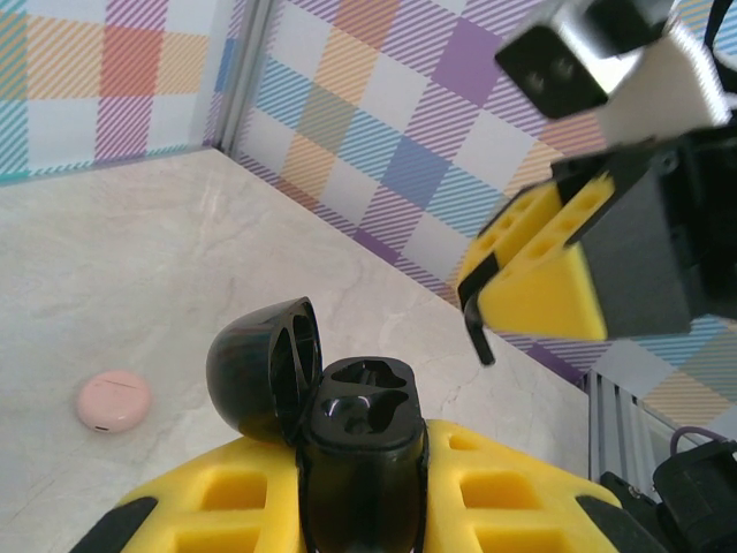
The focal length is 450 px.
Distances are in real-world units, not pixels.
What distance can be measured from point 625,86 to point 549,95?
0.03 metres

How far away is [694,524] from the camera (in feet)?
1.16

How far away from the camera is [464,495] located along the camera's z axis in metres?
0.07

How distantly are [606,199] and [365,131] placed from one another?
0.62 metres

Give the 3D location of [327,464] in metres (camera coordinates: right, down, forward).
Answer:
(-0.005, 0.028, 0.069)

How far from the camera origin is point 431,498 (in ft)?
0.21

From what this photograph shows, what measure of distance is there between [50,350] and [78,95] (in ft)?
1.14

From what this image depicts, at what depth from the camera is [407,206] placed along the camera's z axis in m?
0.74

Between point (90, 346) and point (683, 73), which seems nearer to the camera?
point (683, 73)

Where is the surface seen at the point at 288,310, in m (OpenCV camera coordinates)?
(-0.014, 0.006, 0.087)

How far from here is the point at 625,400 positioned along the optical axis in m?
0.67

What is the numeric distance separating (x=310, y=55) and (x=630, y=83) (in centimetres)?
64.4

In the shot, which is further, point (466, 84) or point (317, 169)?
point (317, 169)

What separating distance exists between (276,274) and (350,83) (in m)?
0.35

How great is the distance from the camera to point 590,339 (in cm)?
14.8

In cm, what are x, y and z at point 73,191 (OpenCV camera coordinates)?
(-34.1, -10.2, 53.0)

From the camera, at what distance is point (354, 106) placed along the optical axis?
72.1cm

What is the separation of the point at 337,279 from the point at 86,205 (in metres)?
0.31

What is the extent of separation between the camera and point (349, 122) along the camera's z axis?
0.73 meters

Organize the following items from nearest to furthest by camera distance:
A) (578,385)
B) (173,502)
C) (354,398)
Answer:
(173,502) → (354,398) → (578,385)

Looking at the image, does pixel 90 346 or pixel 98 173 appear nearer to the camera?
pixel 90 346

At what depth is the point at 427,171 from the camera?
2.325 feet

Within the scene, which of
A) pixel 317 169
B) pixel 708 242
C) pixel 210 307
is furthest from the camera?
pixel 317 169
